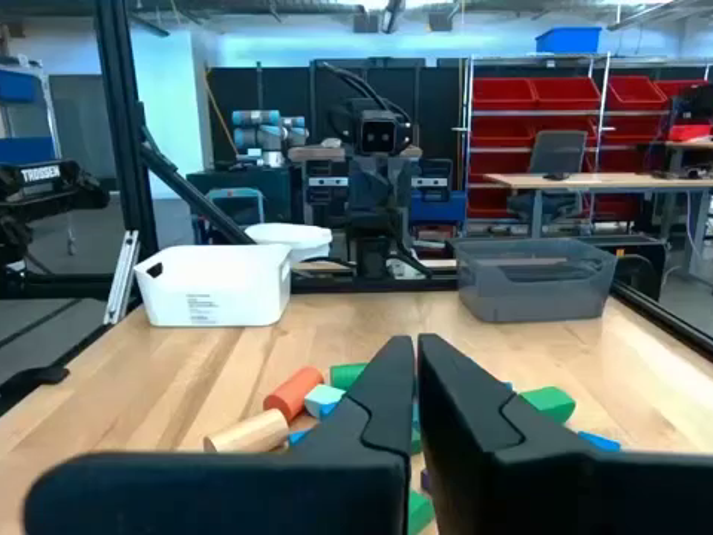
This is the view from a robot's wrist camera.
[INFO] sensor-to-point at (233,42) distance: 4.71 metres
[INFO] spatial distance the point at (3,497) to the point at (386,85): 4.53 metres
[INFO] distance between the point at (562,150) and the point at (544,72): 1.04 metres
